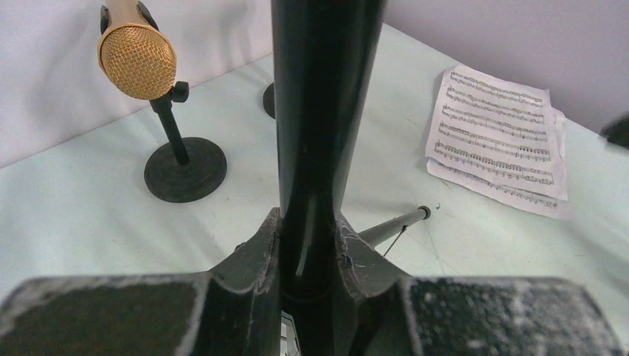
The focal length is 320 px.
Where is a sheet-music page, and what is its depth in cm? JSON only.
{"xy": [496, 142], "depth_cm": 53.7}
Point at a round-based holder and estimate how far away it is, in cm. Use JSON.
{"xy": [179, 183], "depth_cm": 42.9}
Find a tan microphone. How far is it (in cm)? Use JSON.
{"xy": [136, 52], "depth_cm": 20.6}
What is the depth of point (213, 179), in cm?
44.3
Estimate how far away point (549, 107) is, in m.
0.600
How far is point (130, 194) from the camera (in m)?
0.432
